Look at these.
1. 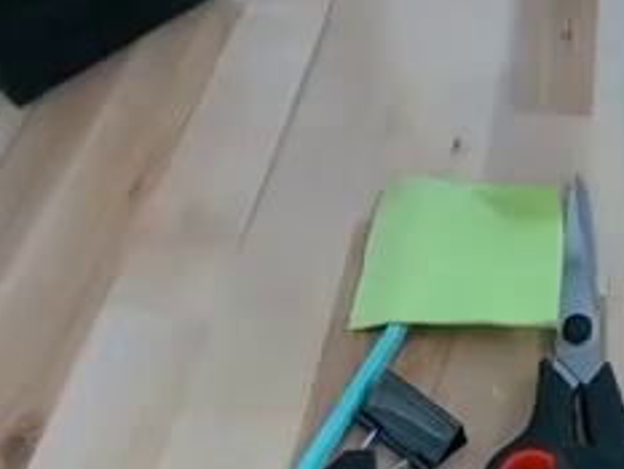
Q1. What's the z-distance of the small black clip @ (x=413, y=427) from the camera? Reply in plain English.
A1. Estimated at 275 millimetres.

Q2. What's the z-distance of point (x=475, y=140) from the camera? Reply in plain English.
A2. Maybe 380 millimetres.

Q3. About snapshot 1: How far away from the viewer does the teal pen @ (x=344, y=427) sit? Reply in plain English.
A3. Around 286 millimetres.

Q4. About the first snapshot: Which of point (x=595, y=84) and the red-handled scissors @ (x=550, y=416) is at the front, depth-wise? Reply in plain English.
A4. Should be the red-handled scissors @ (x=550, y=416).

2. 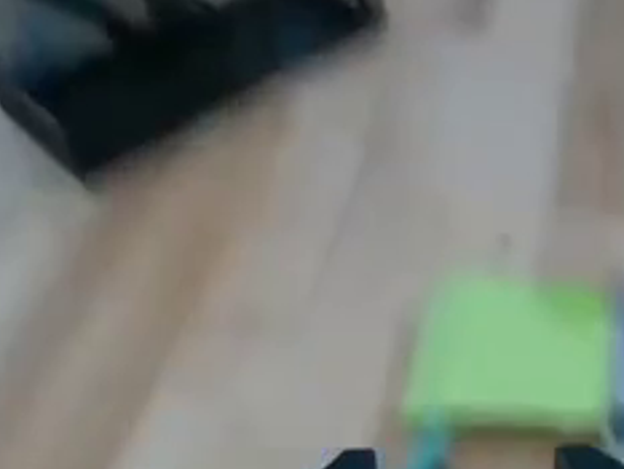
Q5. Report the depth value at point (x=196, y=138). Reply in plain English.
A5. 475 millimetres from the camera.

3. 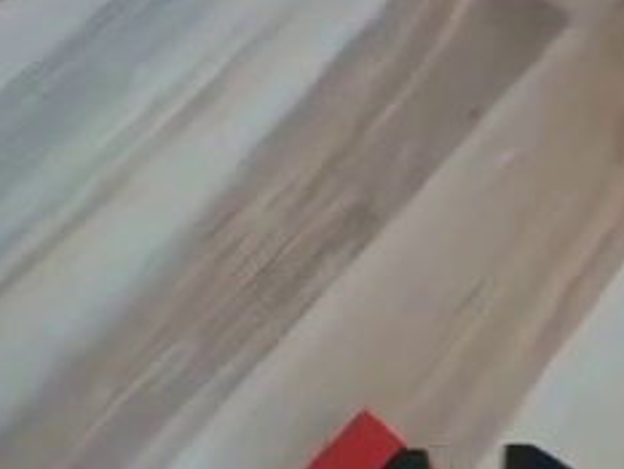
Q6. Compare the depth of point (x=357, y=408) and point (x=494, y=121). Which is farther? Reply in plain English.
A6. The farther one is point (x=494, y=121).

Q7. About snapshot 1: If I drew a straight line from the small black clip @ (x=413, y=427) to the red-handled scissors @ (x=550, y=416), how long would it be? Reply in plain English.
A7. roughly 45 millimetres

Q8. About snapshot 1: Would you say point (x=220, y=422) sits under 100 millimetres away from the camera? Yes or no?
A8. no

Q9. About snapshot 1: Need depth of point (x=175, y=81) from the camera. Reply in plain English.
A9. The depth is 431 millimetres.

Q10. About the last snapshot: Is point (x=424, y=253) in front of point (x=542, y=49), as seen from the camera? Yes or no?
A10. yes

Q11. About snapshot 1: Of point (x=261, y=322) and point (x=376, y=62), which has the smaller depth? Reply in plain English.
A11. Going with point (x=261, y=322).

